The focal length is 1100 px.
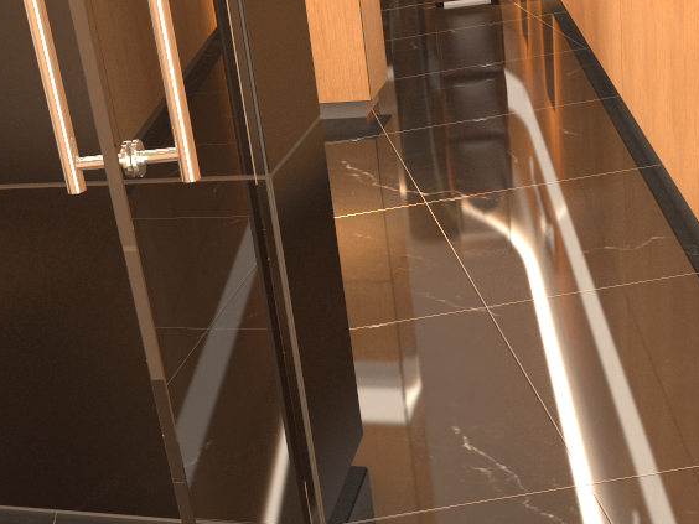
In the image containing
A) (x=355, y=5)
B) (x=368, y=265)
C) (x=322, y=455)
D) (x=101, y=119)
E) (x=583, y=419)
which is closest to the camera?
(x=101, y=119)

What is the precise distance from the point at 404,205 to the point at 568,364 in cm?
147

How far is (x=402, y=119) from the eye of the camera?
564 centimetres

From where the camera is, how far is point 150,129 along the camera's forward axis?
4.74 ft

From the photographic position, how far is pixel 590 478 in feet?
8.97

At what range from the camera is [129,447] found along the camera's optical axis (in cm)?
261

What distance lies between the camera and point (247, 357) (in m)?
1.97

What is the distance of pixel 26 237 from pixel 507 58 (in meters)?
4.51

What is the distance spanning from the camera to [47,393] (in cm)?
260

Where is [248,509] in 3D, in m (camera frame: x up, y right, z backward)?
(-0.42, -0.17, -1.87)

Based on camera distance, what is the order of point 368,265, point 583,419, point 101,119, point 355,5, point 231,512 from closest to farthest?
point 101,119
point 231,512
point 583,419
point 368,265
point 355,5

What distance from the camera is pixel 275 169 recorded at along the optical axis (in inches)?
89.1

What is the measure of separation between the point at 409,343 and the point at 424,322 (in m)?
0.14

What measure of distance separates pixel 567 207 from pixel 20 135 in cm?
253

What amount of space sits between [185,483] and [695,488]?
158cm

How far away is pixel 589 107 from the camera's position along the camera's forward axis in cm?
544

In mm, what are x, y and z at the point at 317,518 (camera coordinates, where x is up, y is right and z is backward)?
(-595, -74, -2558)

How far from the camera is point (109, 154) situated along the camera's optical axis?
4.22ft

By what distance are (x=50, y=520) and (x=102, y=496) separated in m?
0.22

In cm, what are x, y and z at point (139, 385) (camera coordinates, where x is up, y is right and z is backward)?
(-29, -49, -252)

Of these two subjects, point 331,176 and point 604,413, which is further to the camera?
point 331,176

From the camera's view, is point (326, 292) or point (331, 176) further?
point (331, 176)

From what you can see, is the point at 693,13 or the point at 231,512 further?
the point at 693,13
